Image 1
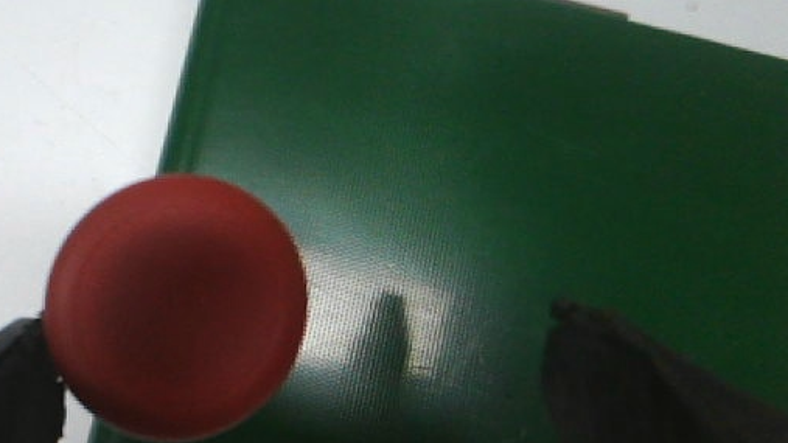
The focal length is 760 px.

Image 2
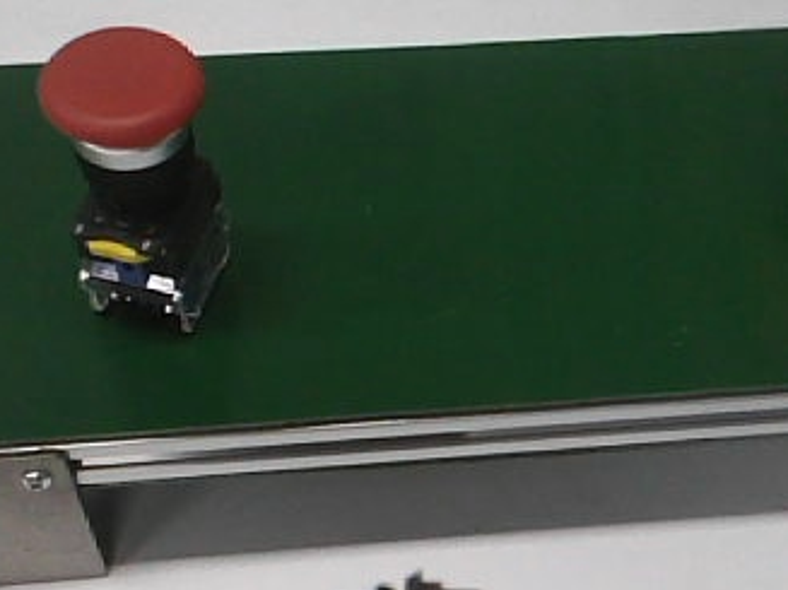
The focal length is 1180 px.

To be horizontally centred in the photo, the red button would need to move right.
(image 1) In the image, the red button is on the left.
